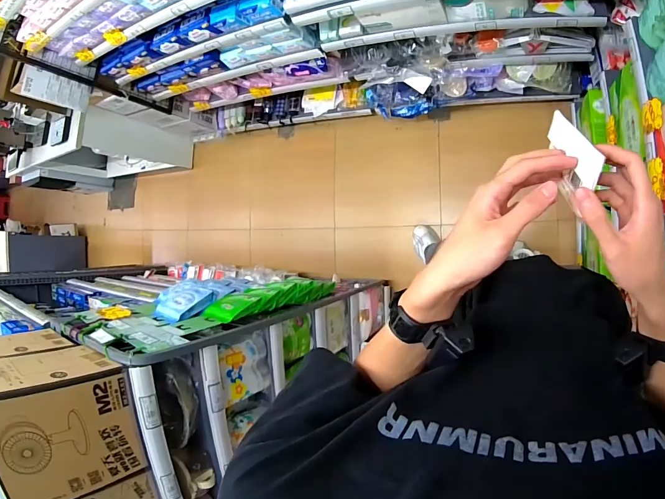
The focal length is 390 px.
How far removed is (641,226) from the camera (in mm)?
248

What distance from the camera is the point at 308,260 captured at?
1.842 m

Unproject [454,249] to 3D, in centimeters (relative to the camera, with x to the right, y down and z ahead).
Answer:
(10.5, 0.1, 32.2)

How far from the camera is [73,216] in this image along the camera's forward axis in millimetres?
2649

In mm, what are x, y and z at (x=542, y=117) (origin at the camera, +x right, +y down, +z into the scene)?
(871, -548, 1371)

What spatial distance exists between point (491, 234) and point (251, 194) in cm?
178.2

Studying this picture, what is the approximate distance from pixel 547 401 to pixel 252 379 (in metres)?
0.706

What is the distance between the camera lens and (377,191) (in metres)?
1.675

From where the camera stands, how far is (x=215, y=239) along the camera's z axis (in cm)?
210.1

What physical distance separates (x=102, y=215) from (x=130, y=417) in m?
2.603

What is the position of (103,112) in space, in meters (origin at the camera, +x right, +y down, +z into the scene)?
(-1.196, -0.630, 1.615)

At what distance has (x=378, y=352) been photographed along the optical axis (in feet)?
1.413

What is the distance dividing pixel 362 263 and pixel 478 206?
1431 mm

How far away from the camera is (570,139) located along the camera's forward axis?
1.033 feet

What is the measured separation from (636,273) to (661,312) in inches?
2.23

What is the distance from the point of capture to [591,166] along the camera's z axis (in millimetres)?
273

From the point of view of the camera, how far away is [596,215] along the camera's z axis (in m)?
0.266
